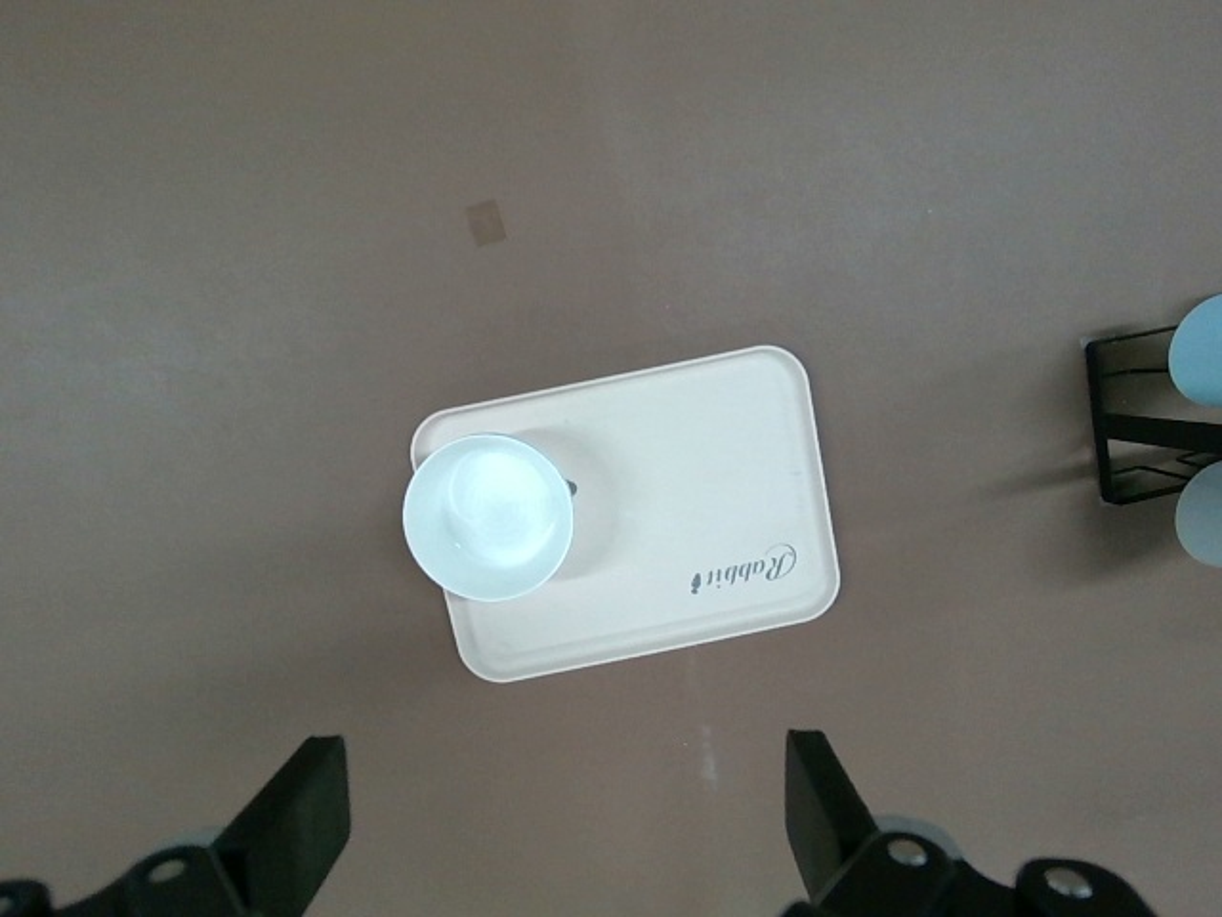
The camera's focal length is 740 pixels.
Input: How far should the jaws open to grab the white bowl seen at (485, 505)?
Output: 11.8 centimeters
